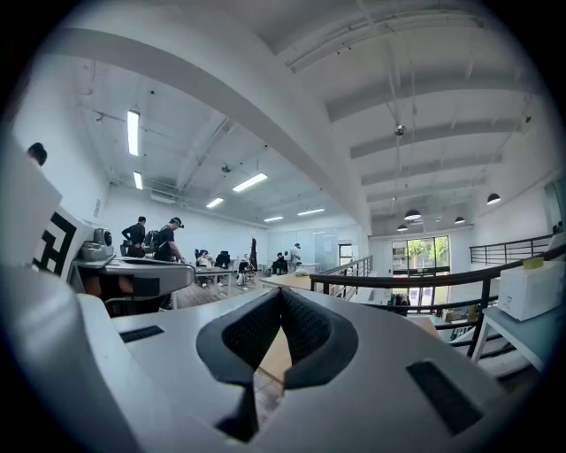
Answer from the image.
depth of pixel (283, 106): 1.02 m
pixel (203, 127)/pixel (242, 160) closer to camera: pixel (203, 127)
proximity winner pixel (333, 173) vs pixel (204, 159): pixel (333, 173)
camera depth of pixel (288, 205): 6.88 m
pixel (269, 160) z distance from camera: 3.64 m
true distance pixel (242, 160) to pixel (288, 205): 3.70 m
